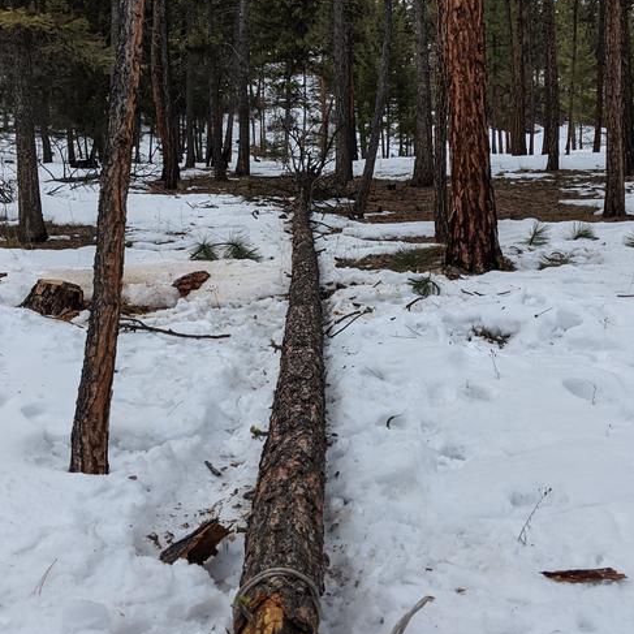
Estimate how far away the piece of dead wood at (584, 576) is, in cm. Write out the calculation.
Edge pixels: (544, 578), (625, 575)
Physical size ≈ 30.8 cm
Size in pixels = √((625 - 544)² + (578 - 575)²) = 81 px
Focal length ≈ 610 px
Distance from the camera = focal length · physical size / size in pixels = 610 · 30.8 / 81 = 232.0 cm
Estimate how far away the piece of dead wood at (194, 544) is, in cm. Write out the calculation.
Edge pixels: (166, 564), (225, 525)
Physical size ≈ 29.8 cm
Size in pixels = √((225 - 166)² + (564 - 525)²) = 71 px
Distance from the camera = focal length · physical size / size in pixels = 610 · 29.8 / 71 = 256.0 cm
